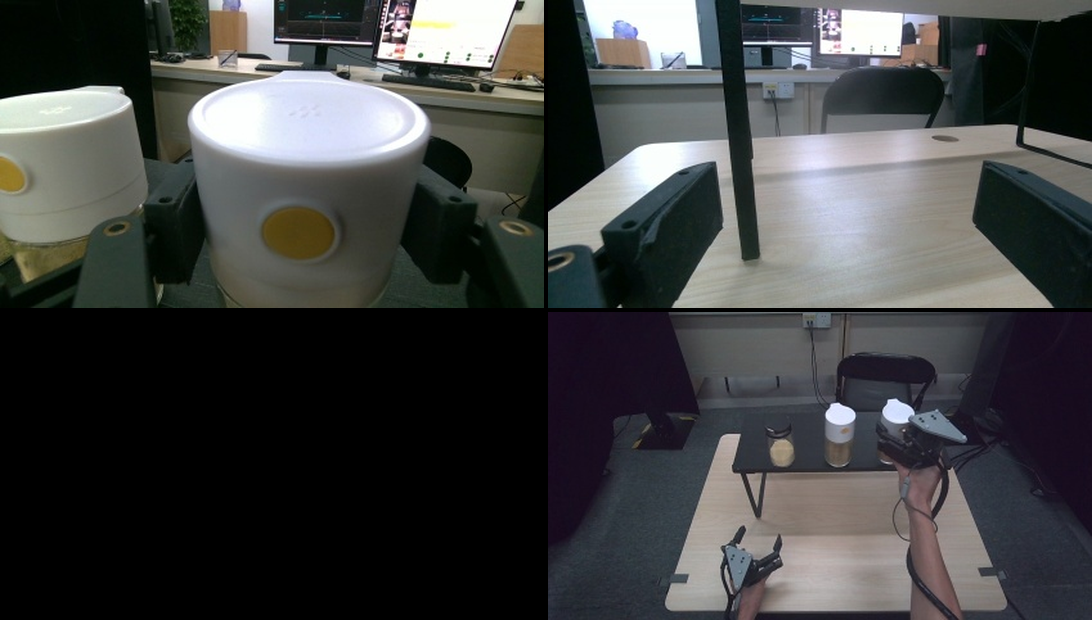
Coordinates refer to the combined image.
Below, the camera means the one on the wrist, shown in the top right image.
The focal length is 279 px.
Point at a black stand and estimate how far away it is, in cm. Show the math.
Location: (741, 129)
Edge pixels: (728, 131), (750, 129)
Size in pixels = √((750 − 728)² + (131 − 129)²) = 22 px
Actual size ≈ 1.3 cm
Distance = focal length × actual size / size in pixels = 279 × 1.3 / 22 = 16.5 cm
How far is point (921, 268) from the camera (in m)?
0.194
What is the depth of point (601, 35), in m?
3.743
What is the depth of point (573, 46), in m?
1.000
